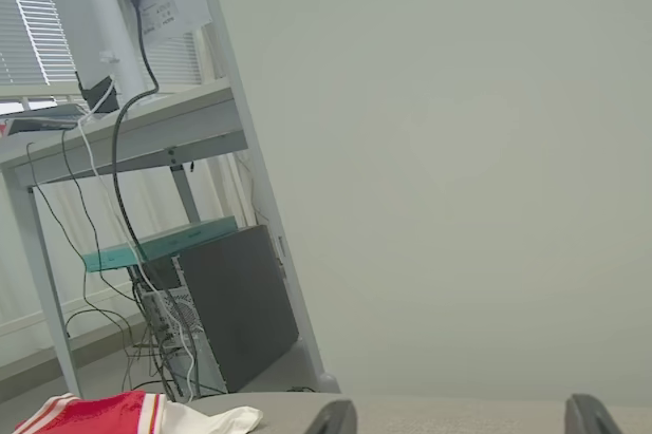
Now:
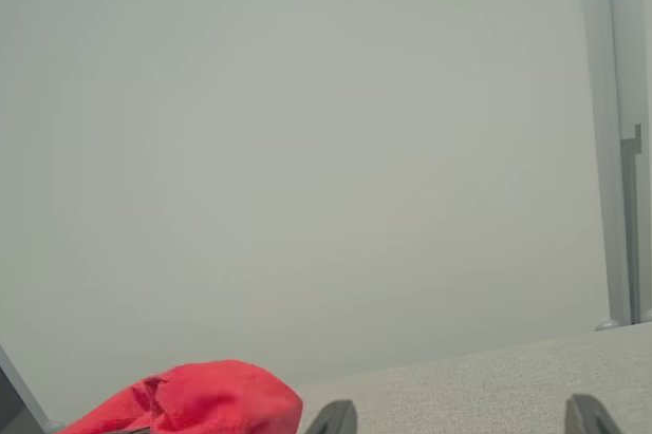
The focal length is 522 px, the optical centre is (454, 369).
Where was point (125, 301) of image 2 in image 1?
[414, 278]
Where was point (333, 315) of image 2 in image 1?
[614, 328]
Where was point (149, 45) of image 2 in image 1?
[502, 28]
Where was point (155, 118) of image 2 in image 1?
[489, 103]
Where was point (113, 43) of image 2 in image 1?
[468, 25]
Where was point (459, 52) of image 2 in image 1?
out of view
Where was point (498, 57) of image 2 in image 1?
out of view
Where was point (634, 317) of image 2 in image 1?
out of view
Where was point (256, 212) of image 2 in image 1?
[563, 209]
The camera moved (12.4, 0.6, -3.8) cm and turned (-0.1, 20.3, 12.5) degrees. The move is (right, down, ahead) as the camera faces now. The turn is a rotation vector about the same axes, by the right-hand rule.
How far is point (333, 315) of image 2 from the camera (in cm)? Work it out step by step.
In image 1: (614, 328)
Lens distortion: small
With the camera's turn undone = (614, 328) rotated by (0.1, -20.3, -12.5) degrees = (414, 316)
Parallax in x = 414 − 333 = 81 px
Pixels from centre = 414 − 454 = -40 px
Depth = (focal length × move right − pixels from centre × move ahead) ÷ parallax = (522 × 12.4 − (-40) × (-3.8)) ÷ 81 = (6472.8 − 152) ÷ 81 = 6320.8 ÷ 81 = 78.0 cm
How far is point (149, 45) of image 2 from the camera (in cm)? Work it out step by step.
In image 1: (502, 28)
Lens distortion: too large to triangulate
Depth by eye ≈ 62.1 cm
